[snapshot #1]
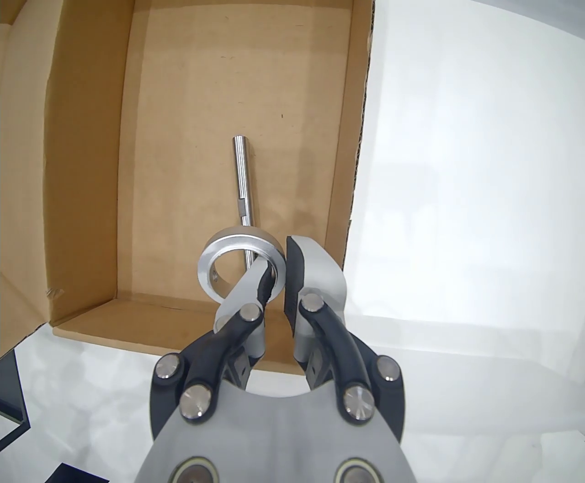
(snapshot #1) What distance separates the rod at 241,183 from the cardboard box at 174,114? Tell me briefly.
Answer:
approx 10.3cm
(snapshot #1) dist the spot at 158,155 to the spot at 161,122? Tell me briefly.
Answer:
Around 3.3cm.
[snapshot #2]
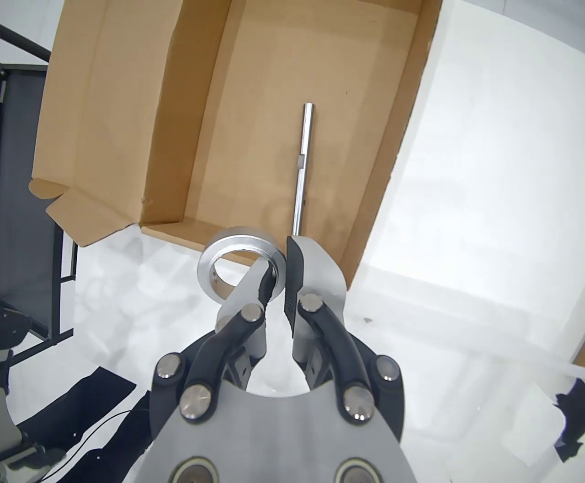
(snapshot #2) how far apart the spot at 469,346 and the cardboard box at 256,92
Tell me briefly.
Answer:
Close to 39.4cm.
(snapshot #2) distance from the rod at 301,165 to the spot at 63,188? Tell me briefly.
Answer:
34.2cm
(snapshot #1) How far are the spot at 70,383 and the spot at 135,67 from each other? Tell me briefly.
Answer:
36.3cm
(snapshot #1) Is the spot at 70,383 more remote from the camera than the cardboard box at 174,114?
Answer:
yes
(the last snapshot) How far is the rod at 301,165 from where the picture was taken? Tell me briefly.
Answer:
I'd estimate 23.5cm.
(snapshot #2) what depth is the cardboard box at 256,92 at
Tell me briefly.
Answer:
25.1cm.
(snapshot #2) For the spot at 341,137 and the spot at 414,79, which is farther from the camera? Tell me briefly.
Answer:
That's the spot at 341,137.
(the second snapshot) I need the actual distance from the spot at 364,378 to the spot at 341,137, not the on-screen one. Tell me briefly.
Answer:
Around 23.7cm.
